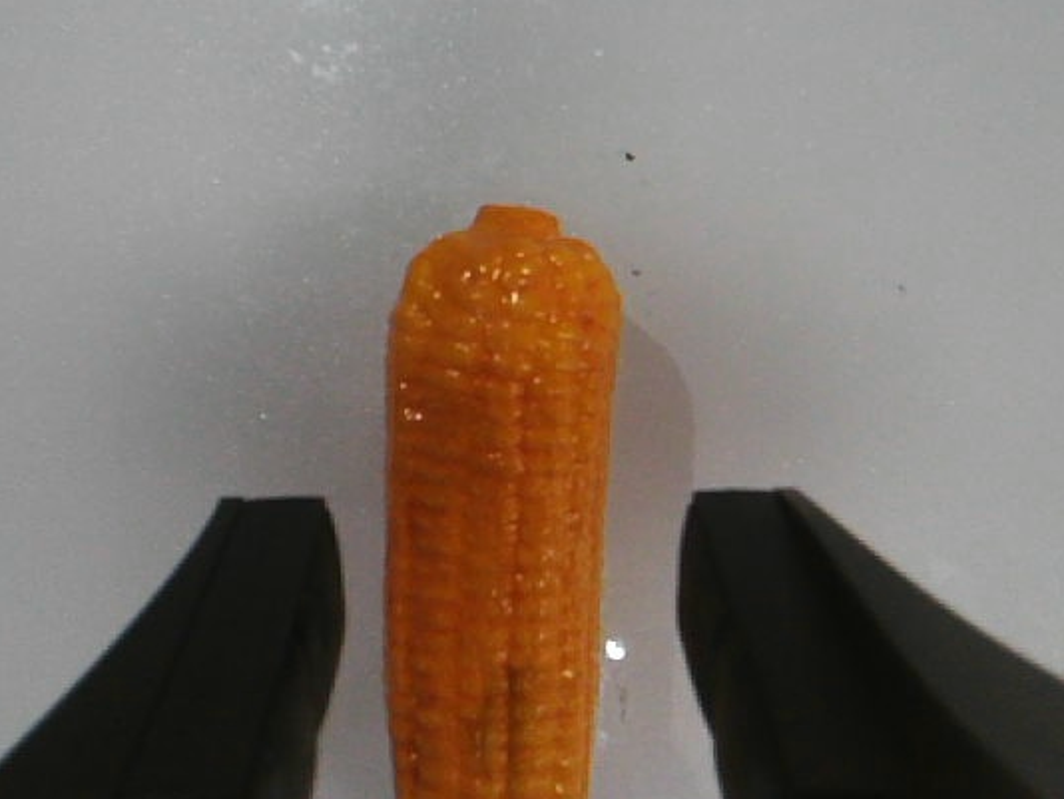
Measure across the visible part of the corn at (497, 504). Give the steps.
Actual size ≈ 4.1 cm
Edges: (390, 504), (605, 506)
Size in the image = √((605 − 390)² + (506 − 504)²) = 215 px
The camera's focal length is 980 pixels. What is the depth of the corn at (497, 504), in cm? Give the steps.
Distance = focal length × actual size ÷ size in the image = 980 × 4.1 ÷ 215 = 18.7 cm
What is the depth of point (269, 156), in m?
0.239
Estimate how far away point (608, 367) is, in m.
0.187
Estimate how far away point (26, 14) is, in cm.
25.4
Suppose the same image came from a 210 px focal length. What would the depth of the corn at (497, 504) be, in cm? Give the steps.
Distance = focal length × actual size ÷ size in the image = 210 × 4.1 ÷ 215 = 4.0 cm
